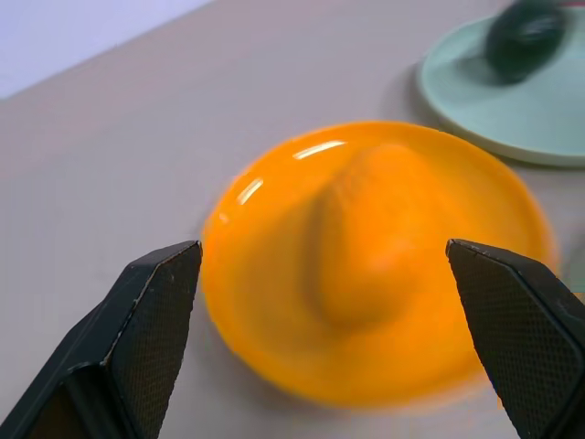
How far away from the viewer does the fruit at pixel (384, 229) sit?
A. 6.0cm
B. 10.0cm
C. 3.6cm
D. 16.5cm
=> D
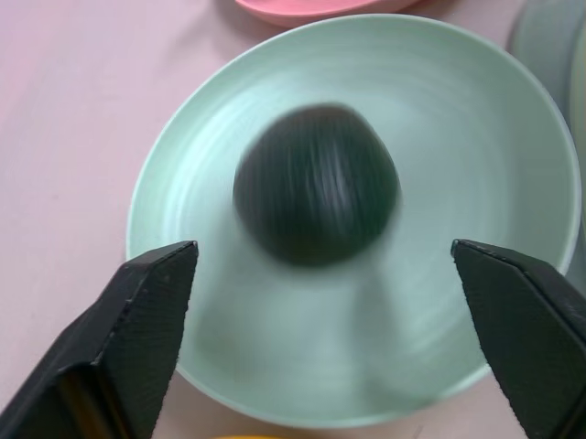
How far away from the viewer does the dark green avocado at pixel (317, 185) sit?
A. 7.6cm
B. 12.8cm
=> B
